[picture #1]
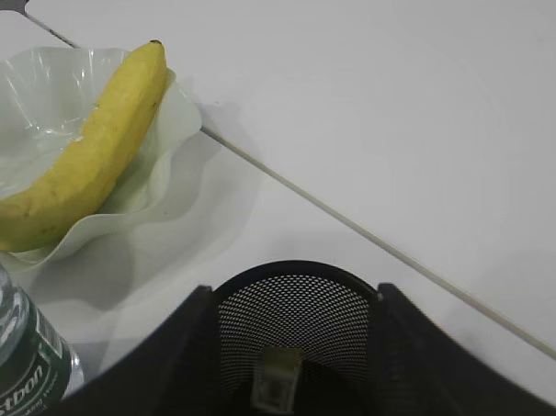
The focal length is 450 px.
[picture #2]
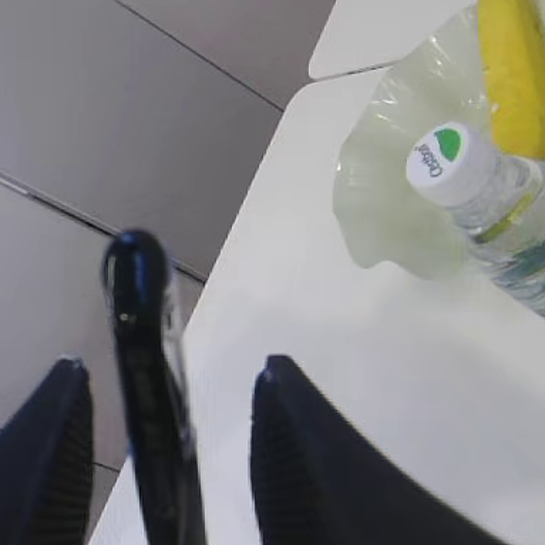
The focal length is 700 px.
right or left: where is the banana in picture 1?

left

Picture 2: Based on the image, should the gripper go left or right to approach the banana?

right

